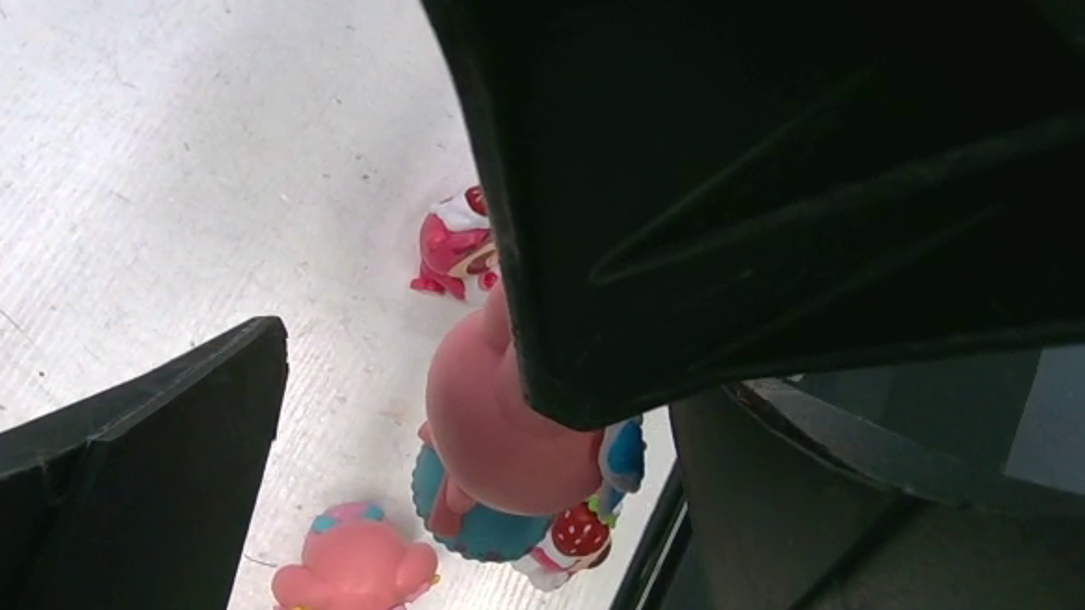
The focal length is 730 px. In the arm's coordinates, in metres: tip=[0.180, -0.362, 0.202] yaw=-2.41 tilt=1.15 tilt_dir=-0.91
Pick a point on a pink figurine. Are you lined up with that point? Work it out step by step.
Pink figurine: pixel (355, 583)
Going straight down, the gripper lands at: (473, 341)
Gap right in the image ≈ -0.024 m
Gap up in the image ≈ -0.067 m
Image right, in the arm's axes = (cos(yaw), sin(yaw)) = (cos(-2.41), sin(-2.41)) = (-0.744, -0.668)
Image up, in the arm's axes = (-sin(yaw), cos(yaw)) = (0.668, -0.744)
Move = gap right × image right + gap up × image up = -0.024 × (-0.744, -0.668) + (-0.067) × (0.668, -0.744) = (-0.027, 0.066) m
Goal = tip + move = (0.180, -0.362) + (-0.027, 0.066) = (0.153, -0.296) m
Length of the move = √((-0.027)² + 0.066²) = 0.071 m
Lined up (within 0.02 m)? 0.071 ≥ 0.02, so no
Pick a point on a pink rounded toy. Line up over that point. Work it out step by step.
Pink rounded toy: pixel (511, 462)
Going straight down, the gripper lands at: (473, 341)
Gap right in the image ≈ 0.006 m
Gap up in the image ≈ -0.024 m
Image right, in the arm's axes = (cos(yaw), sin(yaw)) = (cos(-2.41), sin(-2.41)) = (-0.744, -0.668)
Image up, in the arm's axes = (-sin(yaw), cos(yaw)) = (0.668, -0.744)
Move = gap right × image right + gap up × image up = 0.006 × (-0.744, -0.668) + (-0.024) × (0.668, -0.744) = (-0.020, 0.014) m
Goal = tip + move = (0.180, -0.362) + (-0.020, 0.014) = (0.160, -0.348) m
Length of the move = √((-0.020)² + 0.014²) = 0.024 m
Lined up before the move (within 0.02 m)? 0.024 ≥ 0.02, so no
